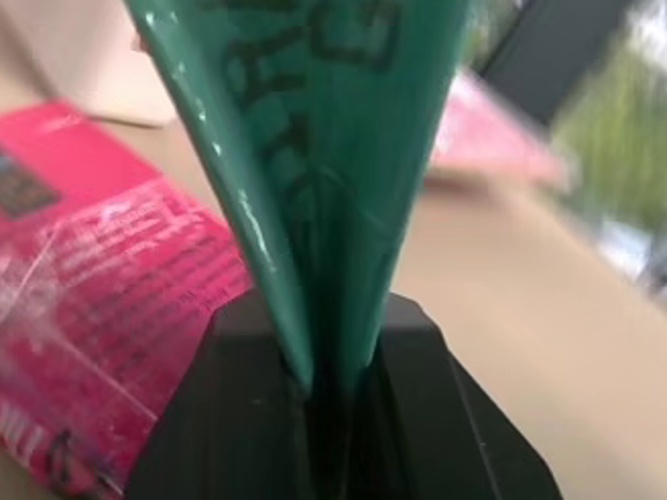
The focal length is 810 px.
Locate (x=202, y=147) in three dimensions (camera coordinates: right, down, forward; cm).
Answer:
(-1.2, -0.9, 7.2)

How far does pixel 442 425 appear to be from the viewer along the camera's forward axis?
0.069 m

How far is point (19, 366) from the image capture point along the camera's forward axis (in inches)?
8.07

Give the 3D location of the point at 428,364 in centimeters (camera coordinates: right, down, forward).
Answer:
(0.8, 1.0, 7.4)

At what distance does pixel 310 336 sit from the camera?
0.242ft

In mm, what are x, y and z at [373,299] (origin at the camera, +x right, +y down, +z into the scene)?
(3, 4, 73)

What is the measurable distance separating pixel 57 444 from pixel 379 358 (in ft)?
0.495

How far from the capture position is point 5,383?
20.2 cm

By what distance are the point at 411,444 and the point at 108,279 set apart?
7.95 inches

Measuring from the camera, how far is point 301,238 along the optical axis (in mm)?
73

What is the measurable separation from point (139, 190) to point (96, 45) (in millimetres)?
121

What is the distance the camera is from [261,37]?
0.254ft

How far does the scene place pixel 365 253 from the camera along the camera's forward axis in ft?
0.236

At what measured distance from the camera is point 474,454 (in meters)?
0.067

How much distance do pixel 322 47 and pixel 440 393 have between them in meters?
0.034

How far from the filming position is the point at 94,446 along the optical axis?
19.6 centimetres
